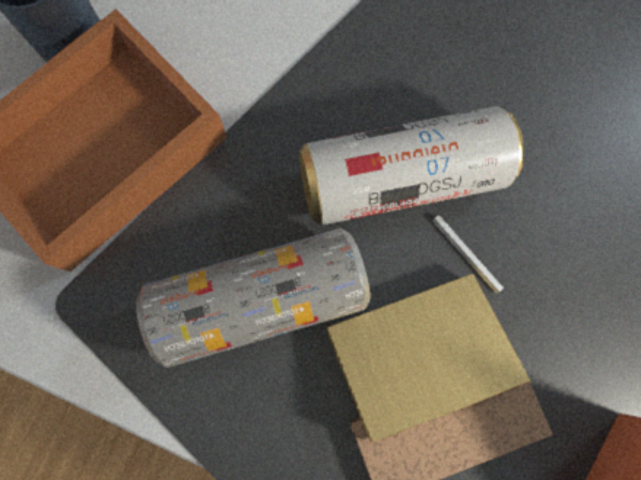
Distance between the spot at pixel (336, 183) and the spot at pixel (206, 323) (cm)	11.2
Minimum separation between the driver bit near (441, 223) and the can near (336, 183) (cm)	1.2
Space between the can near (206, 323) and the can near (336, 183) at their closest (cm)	0.6
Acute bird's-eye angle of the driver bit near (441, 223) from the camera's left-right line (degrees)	51
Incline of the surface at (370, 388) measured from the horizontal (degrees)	12
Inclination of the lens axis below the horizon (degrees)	77
